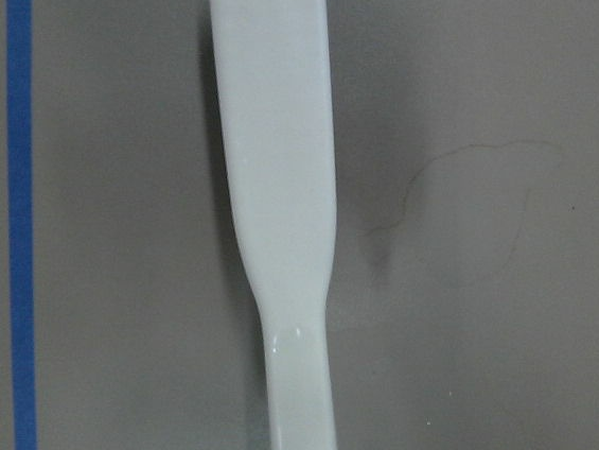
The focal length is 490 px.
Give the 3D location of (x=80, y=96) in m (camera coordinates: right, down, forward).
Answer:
(-0.095, -0.056, 0.213)

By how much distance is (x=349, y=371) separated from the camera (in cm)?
24.6

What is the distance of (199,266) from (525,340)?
169 millimetres

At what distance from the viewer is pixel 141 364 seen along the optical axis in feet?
0.777

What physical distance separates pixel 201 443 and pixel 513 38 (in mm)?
245

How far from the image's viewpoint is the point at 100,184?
221mm

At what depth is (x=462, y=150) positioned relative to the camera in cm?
23.2

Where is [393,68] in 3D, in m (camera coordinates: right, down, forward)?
(0.043, -0.071, 0.222)

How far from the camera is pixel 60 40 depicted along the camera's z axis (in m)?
0.209

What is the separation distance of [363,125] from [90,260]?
0.458ft

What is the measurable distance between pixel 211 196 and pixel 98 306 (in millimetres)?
74

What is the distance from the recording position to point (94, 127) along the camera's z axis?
216 mm

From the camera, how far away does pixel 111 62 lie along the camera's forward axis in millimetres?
212

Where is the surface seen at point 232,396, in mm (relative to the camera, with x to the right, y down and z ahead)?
(-33, 84, 243)

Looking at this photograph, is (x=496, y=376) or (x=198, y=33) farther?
(x=496, y=376)

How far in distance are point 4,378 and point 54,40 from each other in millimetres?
156

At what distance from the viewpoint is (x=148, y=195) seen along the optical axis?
0.223 metres

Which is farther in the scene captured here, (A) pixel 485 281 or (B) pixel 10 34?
(A) pixel 485 281

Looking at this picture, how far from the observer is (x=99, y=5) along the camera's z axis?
0.208m

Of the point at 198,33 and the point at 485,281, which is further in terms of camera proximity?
the point at 485,281
